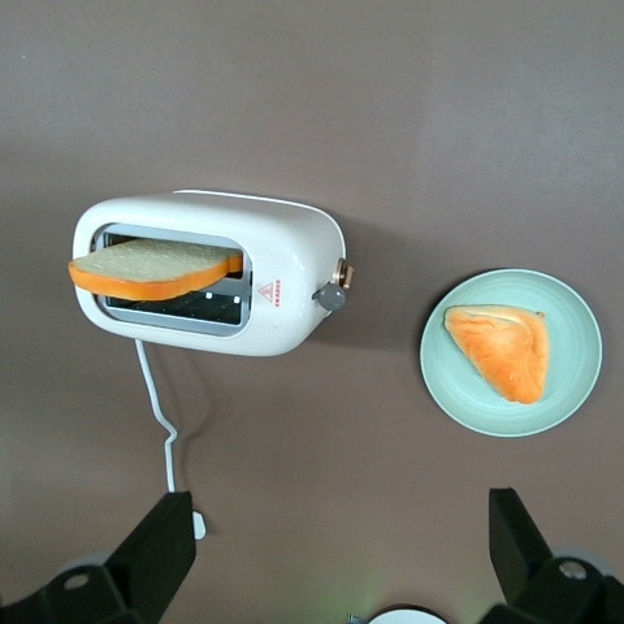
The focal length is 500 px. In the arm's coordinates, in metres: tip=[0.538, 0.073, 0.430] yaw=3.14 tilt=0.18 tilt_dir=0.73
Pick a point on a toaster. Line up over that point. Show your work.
Toaster: pixel (263, 308)
Going straight down, the gripper lands at: (421, 265)
Offset right in the picture: about -0.127 m
Offset up in the picture: about -0.011 m
Picture right, in the arm's axes = (cos(yaw), sin(yaw)) = (cos(3.14), sin(3.14)) = (-1.000, 0.002)
Picture up, in the arm's axes = (-sin(yaw), cos(yaw)) = (-0.002, -1.000)
Move = offset right * picture right + offset up * picture up = -0.127 * (-1.000, 0.002) + (-0.011) * (-0.002, -1.000) = (0.127, 0.011) m
Goal = tip + move = (0.538, 0.073) + (0.127, 0.011) = (0.665, 0.084) m
Length of the move = sqrt(0.127^2 + 0.011^2) = 0.127 m
Already lined up (within 0.02 m)? 0.127 >= 0.02, so no
